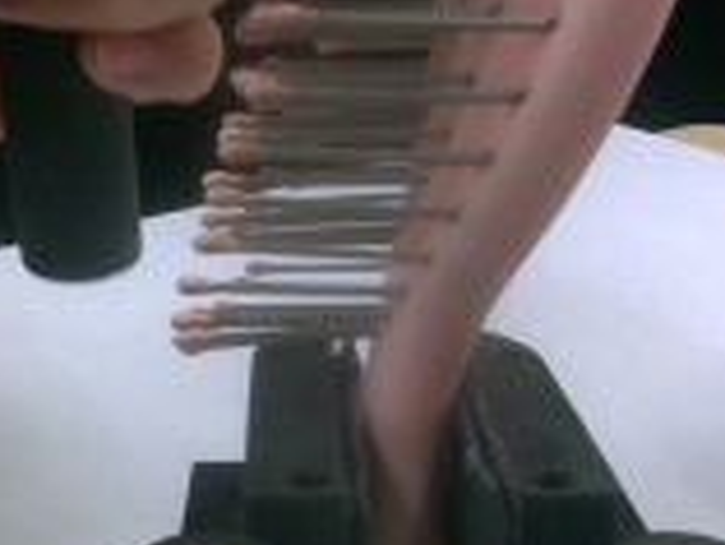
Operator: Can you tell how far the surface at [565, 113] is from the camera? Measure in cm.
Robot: 7.8 cm.
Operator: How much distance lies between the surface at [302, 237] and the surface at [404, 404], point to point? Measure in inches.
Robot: 0.7 in.
